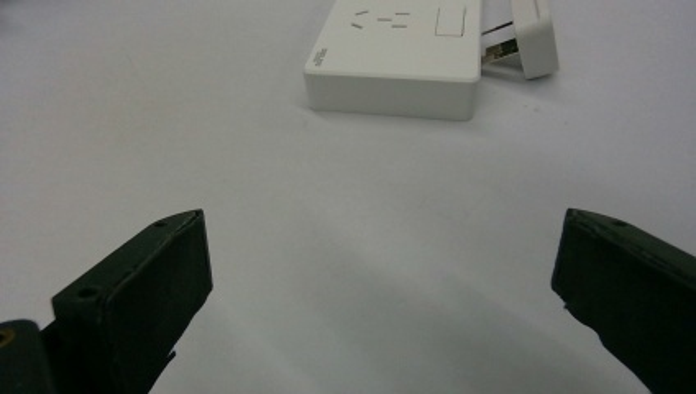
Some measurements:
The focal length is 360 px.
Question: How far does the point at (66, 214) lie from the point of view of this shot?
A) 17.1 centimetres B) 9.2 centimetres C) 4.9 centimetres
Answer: A

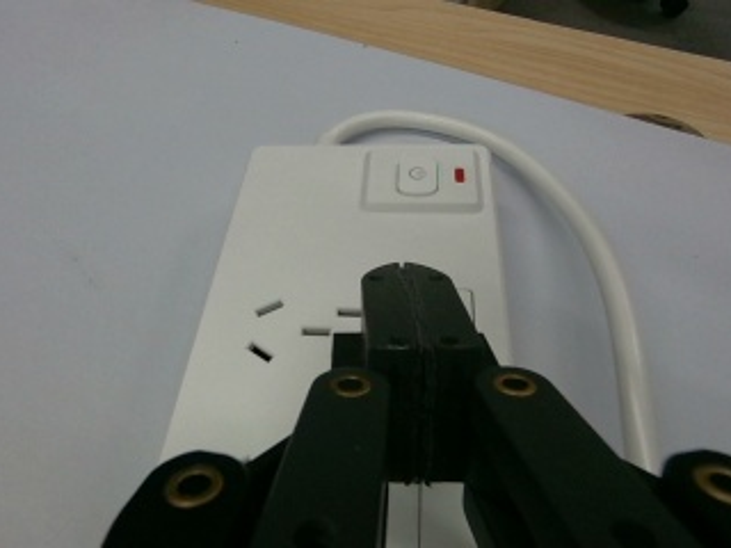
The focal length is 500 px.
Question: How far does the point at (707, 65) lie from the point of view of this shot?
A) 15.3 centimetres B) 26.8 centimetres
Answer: B

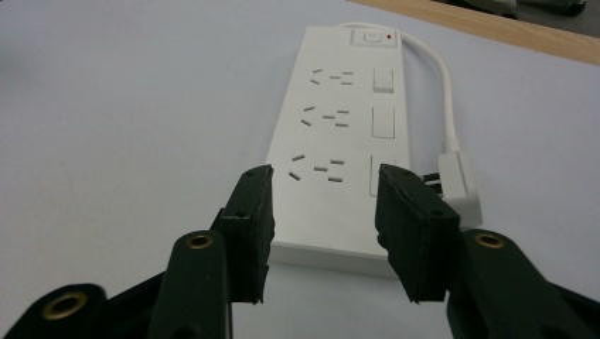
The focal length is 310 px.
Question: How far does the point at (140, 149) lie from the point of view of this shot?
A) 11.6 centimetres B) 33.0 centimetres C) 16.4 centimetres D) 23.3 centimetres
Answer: D

